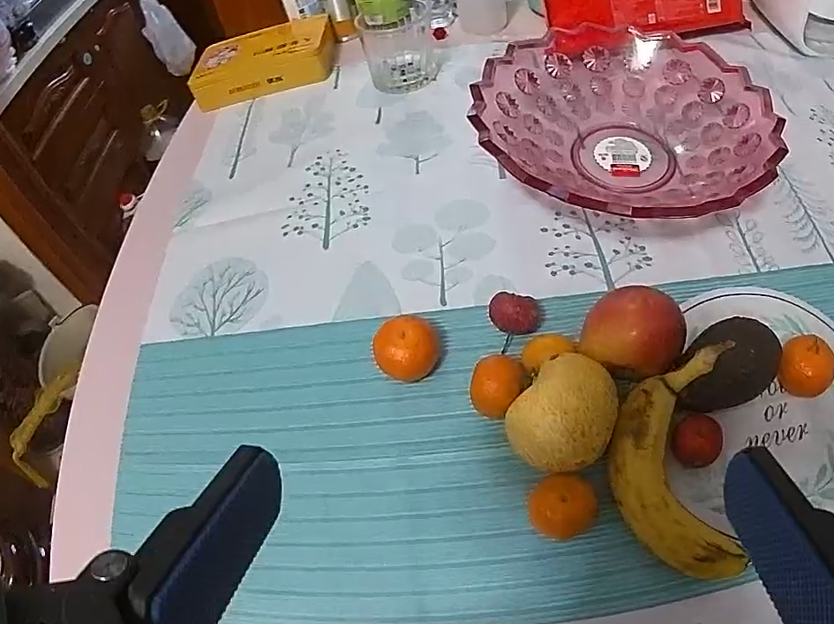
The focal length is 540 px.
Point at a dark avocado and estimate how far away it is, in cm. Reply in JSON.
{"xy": [731, 364], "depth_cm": 31.4}
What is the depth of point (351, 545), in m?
0.314
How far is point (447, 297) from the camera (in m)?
0.415
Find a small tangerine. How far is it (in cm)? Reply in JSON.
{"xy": [563, 505], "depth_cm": 29.1}
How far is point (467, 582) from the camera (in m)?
0.299
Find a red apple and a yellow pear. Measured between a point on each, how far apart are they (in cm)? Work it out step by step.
Red apple: pixel (634, 330), depth ≈ 32.3 cm
Yellow pear: pixel (563, 412), depth ≈ 29.4 cm
Difference in the image plane ≈ 6.4 cm
Depth difference = 32.3 - 29.4 = 2.9 cm
Straight-line distance = √(difference in the image plane² + depth difference²) = √(6.4² + 2.9²) = 7.0 cm
